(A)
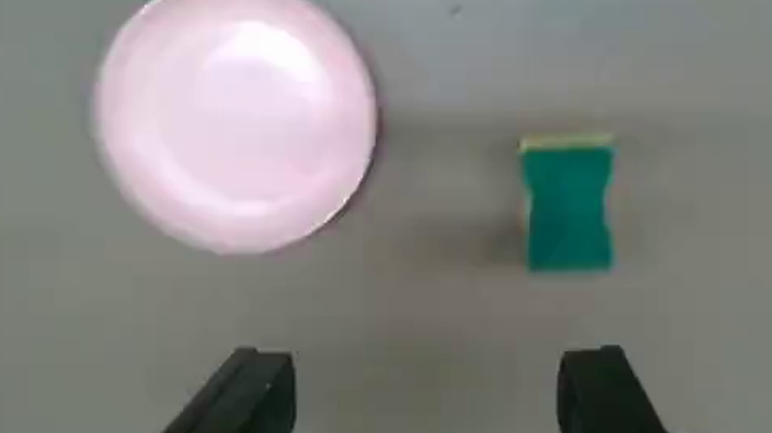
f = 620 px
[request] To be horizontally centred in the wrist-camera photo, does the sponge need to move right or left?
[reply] left
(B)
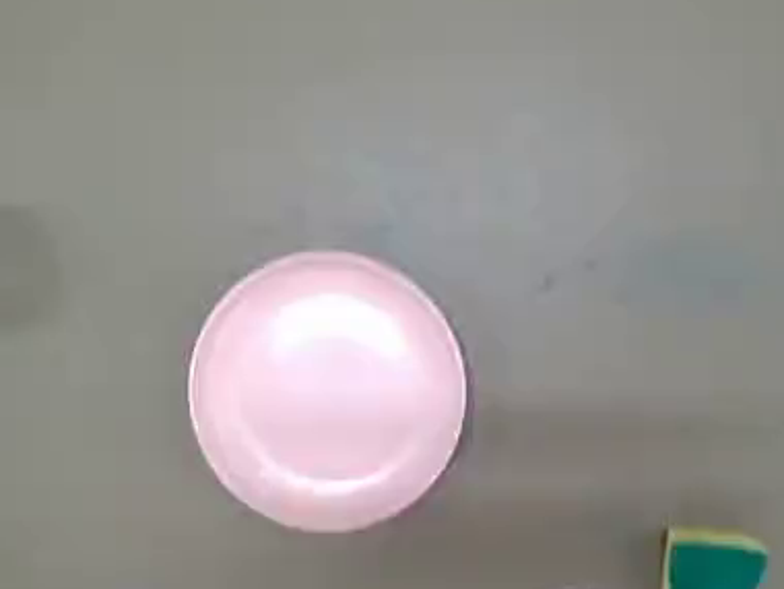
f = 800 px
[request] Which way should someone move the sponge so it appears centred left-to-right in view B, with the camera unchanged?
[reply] left
